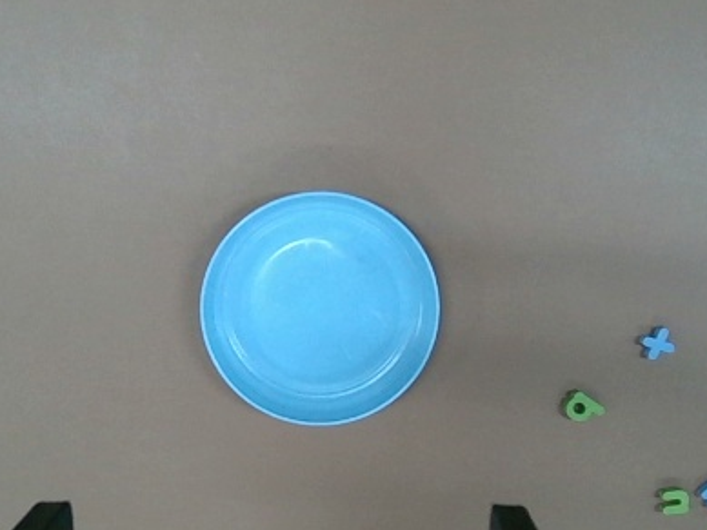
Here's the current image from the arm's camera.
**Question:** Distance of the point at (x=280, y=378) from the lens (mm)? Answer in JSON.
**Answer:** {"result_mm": 612}

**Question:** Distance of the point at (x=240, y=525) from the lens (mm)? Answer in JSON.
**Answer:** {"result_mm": 637}

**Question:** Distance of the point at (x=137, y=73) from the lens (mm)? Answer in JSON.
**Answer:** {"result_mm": 577}

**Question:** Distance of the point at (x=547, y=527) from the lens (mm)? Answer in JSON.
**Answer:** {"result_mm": 655}

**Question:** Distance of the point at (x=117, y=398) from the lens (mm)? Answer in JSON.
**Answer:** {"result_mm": 613}

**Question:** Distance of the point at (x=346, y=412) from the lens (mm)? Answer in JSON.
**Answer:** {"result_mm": 605}

